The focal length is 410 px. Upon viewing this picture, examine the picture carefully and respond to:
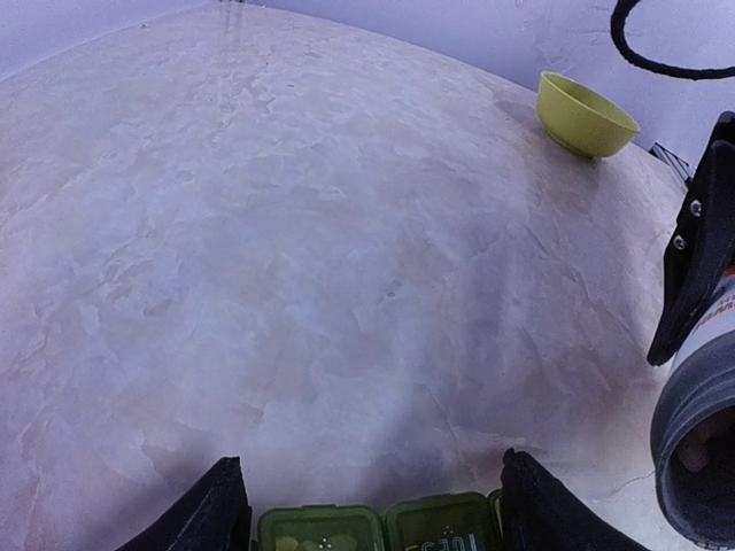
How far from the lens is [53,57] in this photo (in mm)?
274

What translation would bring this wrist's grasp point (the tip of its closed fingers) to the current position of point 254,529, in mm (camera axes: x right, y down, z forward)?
(-33, 20, 0)

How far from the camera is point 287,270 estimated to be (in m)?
0.16

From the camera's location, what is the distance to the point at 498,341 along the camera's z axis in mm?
162

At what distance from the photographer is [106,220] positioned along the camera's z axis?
15.6 cm

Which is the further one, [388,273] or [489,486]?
[388,273]

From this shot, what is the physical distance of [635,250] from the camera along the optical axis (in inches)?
9.80

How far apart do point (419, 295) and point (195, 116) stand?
18.4 centimetres

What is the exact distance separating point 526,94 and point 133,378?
50.0 centimetres

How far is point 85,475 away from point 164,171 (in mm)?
152

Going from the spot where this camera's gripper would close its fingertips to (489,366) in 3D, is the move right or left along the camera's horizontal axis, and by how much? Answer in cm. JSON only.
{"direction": "right", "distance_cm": 4.6}

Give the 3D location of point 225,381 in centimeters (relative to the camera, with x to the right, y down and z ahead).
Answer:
(-4.6, 3.4, 12.3)

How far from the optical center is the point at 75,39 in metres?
0.32

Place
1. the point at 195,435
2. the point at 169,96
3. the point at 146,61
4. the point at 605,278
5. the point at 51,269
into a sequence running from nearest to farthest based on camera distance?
the point at 195,435
the point at 51,269
the point at 605,278
the point at 169,96
the point at 146,61

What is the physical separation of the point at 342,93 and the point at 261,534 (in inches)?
11.89

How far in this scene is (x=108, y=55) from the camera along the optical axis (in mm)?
287

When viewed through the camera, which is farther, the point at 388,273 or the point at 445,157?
the point at 445,157

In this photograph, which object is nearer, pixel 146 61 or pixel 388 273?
pixel 388 273

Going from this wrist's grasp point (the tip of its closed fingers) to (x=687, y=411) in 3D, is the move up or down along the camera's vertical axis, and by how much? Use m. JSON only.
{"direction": "up", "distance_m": 0.023}

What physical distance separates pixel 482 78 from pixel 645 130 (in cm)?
30.7

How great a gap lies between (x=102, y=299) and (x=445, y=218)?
0.548 ft

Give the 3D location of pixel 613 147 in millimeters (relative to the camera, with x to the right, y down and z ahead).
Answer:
(227, -119, 316)

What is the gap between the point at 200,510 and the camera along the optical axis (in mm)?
68

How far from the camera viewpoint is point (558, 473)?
0.12 meters

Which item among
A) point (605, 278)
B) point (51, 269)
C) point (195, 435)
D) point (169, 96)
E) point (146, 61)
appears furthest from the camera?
point (146, 61)

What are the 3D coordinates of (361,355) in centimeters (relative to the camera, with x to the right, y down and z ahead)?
(-0.3, 2.8, 14.3)

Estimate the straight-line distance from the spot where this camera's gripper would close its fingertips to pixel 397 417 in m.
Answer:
0.04
